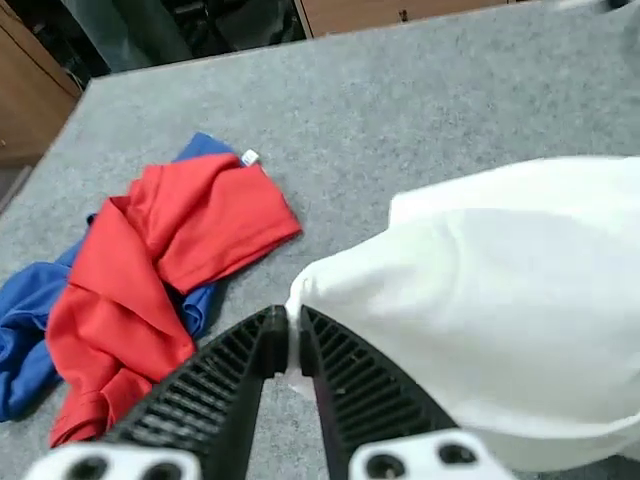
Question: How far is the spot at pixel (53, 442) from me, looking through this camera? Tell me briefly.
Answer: Its depth is about 0.292 meters.

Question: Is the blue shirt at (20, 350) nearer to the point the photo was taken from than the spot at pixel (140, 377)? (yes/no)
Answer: No

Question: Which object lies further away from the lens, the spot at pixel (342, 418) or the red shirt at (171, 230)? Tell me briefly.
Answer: The red shirt at (171, 230) sits farther back.

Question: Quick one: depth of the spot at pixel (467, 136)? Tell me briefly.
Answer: About 0.344 meters.

